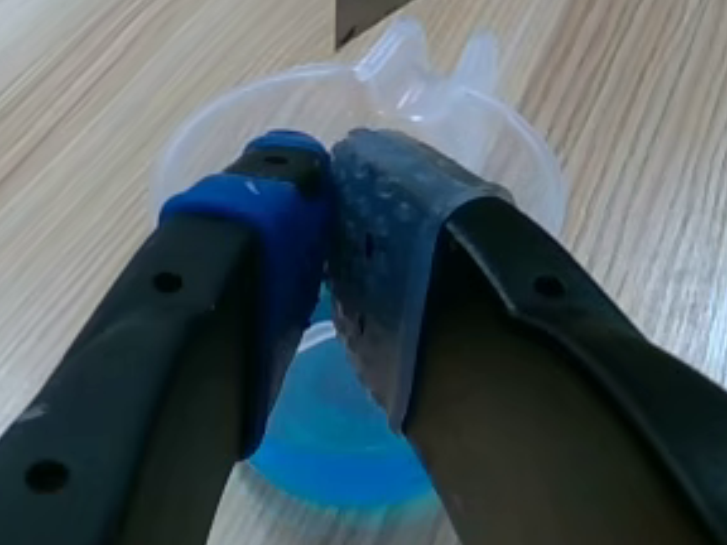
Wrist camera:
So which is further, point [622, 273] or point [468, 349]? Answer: point [622, 273]
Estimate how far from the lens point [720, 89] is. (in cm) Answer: 40.5
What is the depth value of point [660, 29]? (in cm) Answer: 43.4
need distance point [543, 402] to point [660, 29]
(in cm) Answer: 37.9
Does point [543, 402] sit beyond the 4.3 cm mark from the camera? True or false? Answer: True
